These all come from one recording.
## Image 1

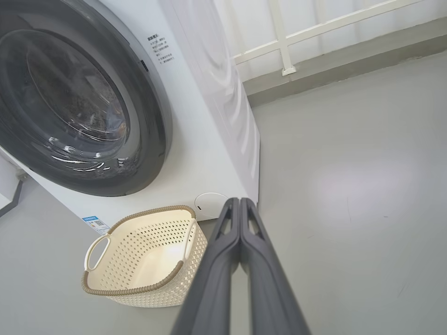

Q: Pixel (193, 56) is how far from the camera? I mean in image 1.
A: 43.4 cm
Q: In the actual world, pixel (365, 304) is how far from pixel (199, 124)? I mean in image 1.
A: 45.6 cm
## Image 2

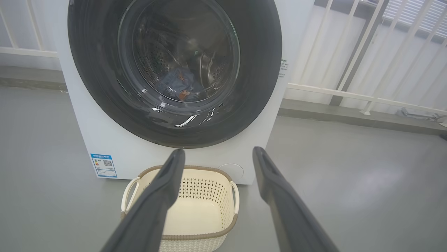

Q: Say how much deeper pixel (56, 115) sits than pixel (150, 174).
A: 40.3 cm
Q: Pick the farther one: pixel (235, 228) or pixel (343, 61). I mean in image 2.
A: pixel (343, 61)
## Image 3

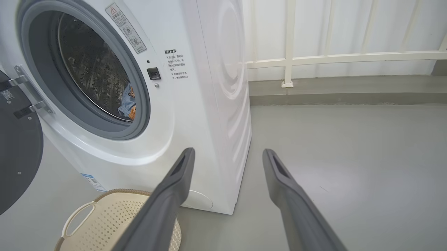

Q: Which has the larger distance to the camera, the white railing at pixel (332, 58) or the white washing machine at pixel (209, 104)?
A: the white railing
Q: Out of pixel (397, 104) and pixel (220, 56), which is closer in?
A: pixel (220, 56)
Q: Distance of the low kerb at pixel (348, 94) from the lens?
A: 96.1 cm
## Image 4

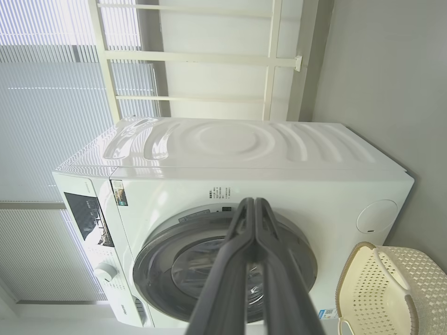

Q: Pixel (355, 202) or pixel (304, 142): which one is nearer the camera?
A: pixel (355, 202)
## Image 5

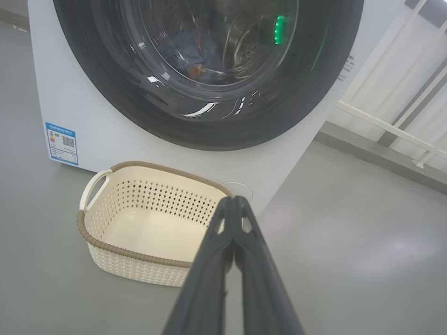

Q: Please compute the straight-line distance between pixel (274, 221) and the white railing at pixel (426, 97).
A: 128.2 cm
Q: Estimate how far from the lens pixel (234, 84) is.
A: 47.1 cm
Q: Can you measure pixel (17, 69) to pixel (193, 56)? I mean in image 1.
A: 39.7 cm
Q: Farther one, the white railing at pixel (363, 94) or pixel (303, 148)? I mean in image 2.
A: the white railing at pixel (363, 94)
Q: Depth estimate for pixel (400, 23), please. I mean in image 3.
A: 82.3 cm
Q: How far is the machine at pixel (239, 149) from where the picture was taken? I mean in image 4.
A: 56.6 cm
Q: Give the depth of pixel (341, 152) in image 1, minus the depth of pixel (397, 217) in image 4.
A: 16.0 cm
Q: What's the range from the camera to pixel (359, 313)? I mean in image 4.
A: 56.5 cm
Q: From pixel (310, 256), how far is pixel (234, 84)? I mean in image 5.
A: 52.9 cm
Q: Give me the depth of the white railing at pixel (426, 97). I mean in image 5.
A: 121.1 cm
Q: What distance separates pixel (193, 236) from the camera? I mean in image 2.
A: 36.0 cm
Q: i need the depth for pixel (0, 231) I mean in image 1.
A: 132.3 cm
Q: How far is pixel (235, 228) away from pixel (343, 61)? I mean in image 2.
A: 149.4 cm
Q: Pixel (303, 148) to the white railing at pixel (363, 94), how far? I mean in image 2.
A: 92.5 cm
